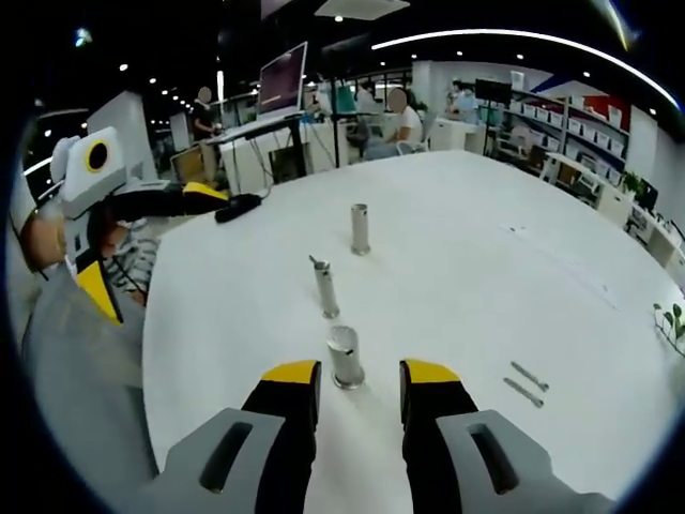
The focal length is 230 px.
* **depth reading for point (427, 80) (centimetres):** 400
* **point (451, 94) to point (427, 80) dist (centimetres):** 102
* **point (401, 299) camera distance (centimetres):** 24
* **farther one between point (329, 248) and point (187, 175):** point (187, 175)
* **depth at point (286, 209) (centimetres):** 43
